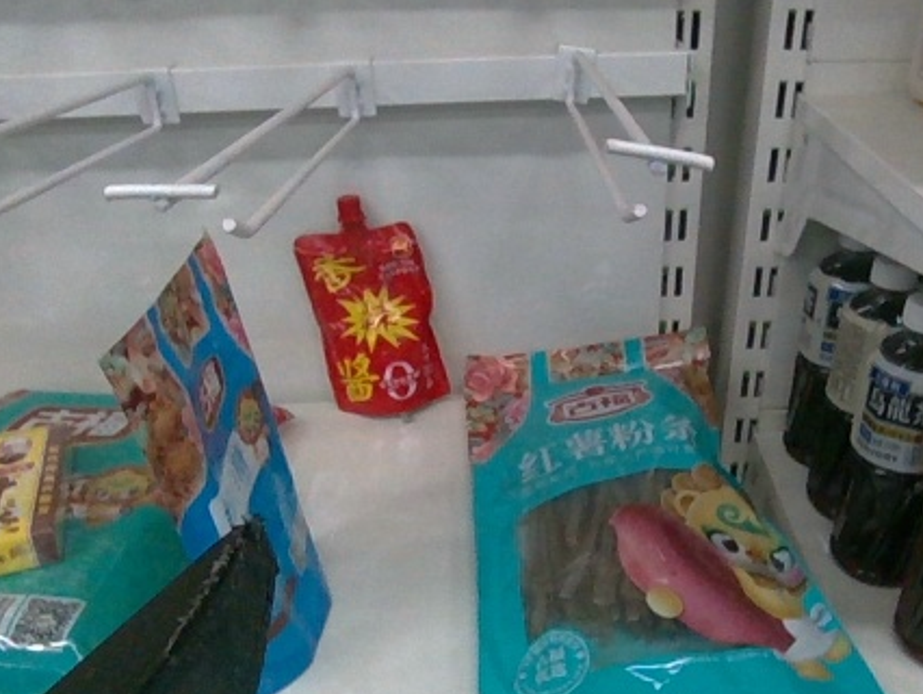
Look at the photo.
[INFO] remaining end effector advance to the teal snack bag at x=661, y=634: 244mm.
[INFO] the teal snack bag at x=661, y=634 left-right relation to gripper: Right.
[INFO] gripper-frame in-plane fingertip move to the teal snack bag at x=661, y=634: Right: 53mm; down: 280mm.
